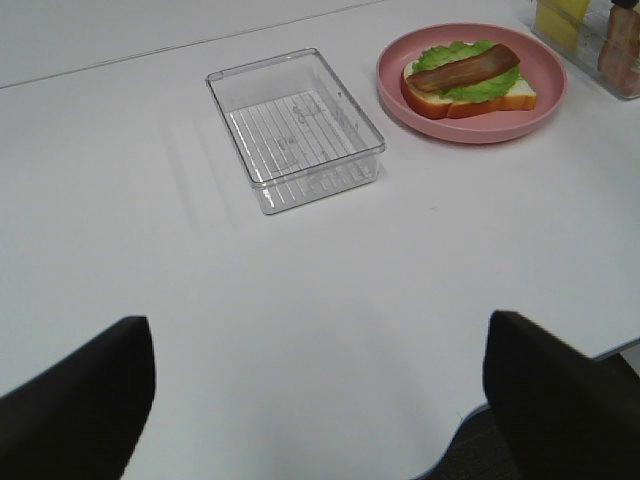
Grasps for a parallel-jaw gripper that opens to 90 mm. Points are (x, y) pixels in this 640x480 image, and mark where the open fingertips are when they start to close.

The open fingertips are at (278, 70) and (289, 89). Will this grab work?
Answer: Yes

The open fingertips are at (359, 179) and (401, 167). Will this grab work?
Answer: No

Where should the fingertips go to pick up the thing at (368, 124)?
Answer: [[230, 168], [251, 162]]

